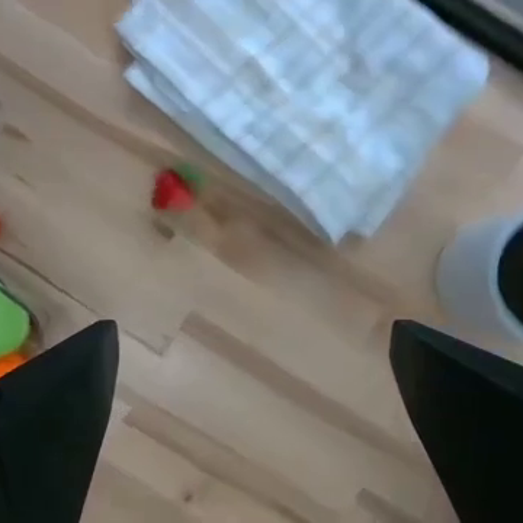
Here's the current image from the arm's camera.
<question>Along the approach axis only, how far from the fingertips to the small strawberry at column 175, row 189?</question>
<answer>10.9 inches</answer>
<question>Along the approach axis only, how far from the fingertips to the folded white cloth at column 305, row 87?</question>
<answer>11.6 inches</answer>
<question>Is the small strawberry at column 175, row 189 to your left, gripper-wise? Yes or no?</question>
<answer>yes</answer>
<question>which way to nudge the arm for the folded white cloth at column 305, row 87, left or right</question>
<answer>right</answer>
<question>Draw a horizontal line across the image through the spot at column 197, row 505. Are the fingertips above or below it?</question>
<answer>above</answer>
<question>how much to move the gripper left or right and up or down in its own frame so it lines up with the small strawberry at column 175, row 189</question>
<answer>left 1.9 inches, then down 1.0 inches</answer>
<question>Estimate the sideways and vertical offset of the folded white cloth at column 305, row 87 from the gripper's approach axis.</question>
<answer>right 2.1 inches, then up 2.0 inches</answer>
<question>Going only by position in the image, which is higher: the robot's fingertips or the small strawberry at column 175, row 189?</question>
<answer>the small strawberry at column 175, row 189</answer>
